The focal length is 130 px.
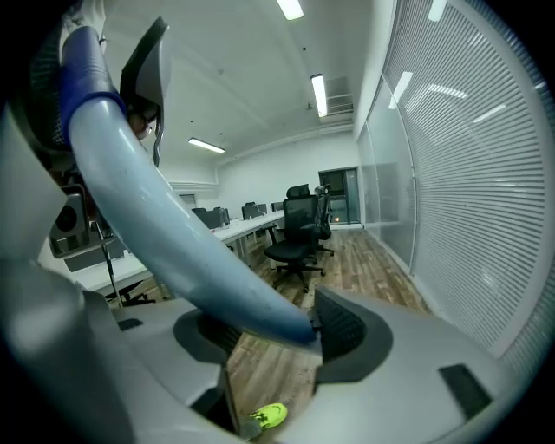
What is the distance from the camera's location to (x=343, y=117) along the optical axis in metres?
2.716

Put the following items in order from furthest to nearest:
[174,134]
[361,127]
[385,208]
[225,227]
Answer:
[174,134] → [361,127] → [385,208] → [225,227]

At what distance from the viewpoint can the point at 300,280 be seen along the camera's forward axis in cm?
159.4

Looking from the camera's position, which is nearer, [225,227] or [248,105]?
[225,227]

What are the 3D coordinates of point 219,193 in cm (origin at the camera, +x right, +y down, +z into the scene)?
(-251.6, -120.4, 498.3)

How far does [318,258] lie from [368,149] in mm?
2426

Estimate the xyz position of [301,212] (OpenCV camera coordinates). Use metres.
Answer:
(0.256, -0.134, 1.668)

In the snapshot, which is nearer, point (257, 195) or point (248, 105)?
point (248, 105)

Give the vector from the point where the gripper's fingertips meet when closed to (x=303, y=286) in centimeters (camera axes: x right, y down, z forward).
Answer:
(26.0, 66.1, 127.2)

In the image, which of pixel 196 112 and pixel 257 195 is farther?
pixel 257 195

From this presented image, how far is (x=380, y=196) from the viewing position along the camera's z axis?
2053 mm

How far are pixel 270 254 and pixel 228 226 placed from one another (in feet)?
2.013

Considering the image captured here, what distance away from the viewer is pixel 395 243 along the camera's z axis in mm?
1546

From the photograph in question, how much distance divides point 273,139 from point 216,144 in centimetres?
200.0

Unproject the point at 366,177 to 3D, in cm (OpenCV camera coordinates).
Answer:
(207.4, -112.5, 277.8)

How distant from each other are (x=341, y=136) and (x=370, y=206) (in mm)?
2242

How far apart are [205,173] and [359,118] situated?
4999mm

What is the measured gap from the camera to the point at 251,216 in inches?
96.40

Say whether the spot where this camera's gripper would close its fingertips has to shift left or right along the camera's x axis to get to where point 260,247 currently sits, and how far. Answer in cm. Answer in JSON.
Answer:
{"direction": "left", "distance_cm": 51.0}

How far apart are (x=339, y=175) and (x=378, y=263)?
301.2 centimetres

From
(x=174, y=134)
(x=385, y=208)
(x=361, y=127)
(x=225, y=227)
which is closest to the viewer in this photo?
(x=225, y=227)

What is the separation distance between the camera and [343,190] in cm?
382.7

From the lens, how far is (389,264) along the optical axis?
1503 mm

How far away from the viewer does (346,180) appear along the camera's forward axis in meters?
3.726

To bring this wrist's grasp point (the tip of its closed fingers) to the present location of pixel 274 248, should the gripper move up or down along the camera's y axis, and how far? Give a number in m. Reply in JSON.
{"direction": "down", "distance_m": 0.252}

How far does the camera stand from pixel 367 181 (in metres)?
2.769

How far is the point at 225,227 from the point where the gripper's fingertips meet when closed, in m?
1.556
